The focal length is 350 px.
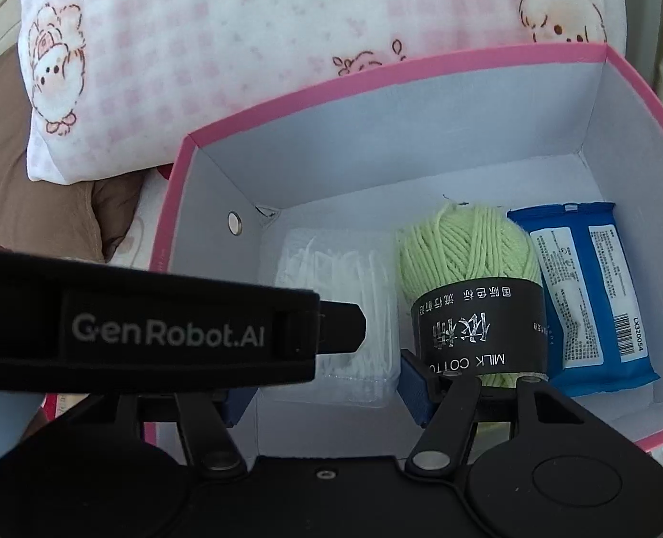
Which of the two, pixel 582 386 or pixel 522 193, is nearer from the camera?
pixel 582 386

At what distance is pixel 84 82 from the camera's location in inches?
9.44

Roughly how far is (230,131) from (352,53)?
0.118 metres

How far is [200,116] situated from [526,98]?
26.0cm

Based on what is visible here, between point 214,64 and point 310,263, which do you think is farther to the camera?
point 214,64

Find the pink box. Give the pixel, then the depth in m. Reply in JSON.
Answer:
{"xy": [377, 76], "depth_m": 0.180}

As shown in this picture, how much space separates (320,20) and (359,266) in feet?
0.704

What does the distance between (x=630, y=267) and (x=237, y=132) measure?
0.273 m

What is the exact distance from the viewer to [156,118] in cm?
27.6

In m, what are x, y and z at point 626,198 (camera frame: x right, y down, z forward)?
(0.193, -0.048, 0.172)

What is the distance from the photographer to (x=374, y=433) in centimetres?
20.8

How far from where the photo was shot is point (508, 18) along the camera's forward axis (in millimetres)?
199

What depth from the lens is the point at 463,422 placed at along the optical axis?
69 mm

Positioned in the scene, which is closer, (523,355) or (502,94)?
(523,355)

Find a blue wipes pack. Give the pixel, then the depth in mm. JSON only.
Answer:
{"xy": [587, 291], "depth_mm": 173}

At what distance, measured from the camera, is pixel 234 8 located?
230 millimetres

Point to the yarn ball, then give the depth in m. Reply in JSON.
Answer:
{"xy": [463, 248], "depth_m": 0.159}

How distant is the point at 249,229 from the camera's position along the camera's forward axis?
11.10 inches

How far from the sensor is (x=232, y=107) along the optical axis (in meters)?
0.278

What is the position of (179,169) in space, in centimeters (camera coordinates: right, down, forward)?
(-9.6, -6.4, 20.8)
